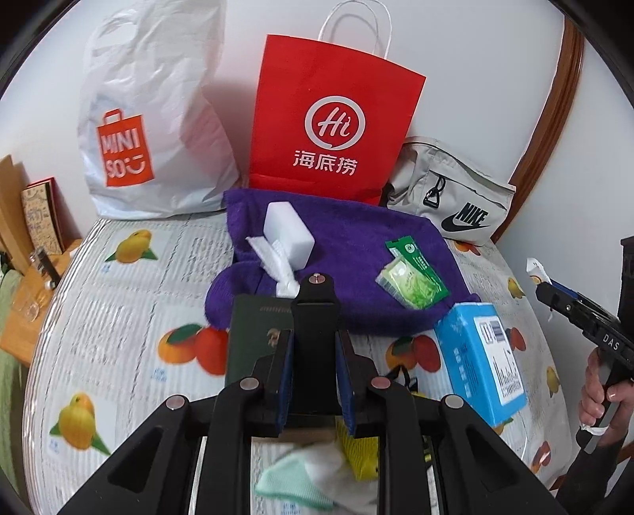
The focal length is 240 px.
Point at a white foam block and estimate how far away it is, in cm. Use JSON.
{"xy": [285, 226], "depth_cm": 28.2}
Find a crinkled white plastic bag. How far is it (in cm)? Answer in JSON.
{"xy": [155, 147], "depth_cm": 20.5}
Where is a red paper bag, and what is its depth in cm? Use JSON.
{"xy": [335, 109], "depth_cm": 27.6}
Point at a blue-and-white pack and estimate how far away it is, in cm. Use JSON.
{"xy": [480, 363], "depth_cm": 20.8}
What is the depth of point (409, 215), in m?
0.407
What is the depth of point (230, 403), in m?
0.066
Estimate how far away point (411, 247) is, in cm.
37.6
